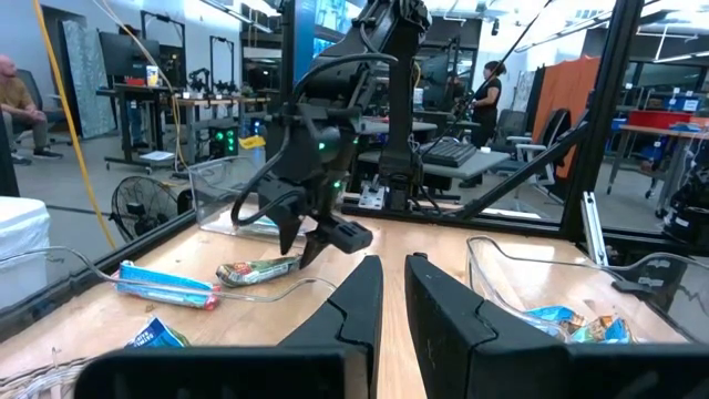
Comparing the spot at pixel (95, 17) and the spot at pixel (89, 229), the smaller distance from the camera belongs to the spot at pixel (89, 229).
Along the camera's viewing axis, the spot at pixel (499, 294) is 50 cm out.
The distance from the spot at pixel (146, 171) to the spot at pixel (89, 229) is 114 cm.
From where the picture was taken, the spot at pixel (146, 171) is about 349 cm away.
